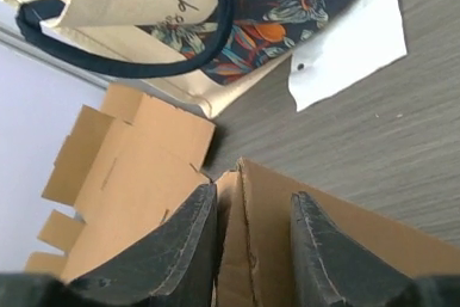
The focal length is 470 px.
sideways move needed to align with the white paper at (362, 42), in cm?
right 8.8

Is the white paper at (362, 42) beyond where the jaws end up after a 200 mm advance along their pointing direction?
yes

